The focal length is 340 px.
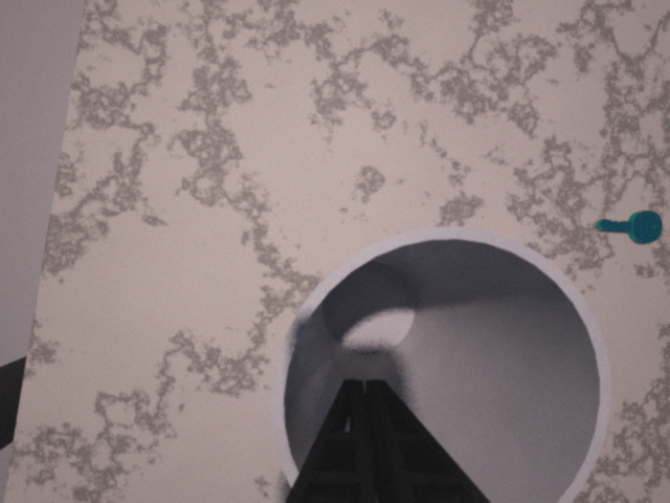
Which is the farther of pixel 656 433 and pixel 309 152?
pixel 656 433

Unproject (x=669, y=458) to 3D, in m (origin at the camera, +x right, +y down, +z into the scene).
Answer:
(0.211, 0.130, 0.213)

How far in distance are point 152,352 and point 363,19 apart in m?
0.220

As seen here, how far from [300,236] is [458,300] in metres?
0.091

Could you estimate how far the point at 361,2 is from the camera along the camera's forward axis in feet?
0.619

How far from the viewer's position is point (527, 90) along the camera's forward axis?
19.7 centimetres

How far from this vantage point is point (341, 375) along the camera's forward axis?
0.513ft

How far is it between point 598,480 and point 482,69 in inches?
10.22

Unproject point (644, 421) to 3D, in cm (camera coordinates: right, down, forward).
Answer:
(19.3, 10.6, 21.0)

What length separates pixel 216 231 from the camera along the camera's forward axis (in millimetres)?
188

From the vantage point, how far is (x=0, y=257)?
86.9 cm

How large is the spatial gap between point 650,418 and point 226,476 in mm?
261

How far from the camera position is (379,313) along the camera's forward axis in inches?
7.55

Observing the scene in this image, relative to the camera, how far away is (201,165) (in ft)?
0.610

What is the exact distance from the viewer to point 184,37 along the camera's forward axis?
18.3 cm

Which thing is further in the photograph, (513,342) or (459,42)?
(459,42)

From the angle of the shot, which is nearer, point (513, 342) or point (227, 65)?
point (513, 342)
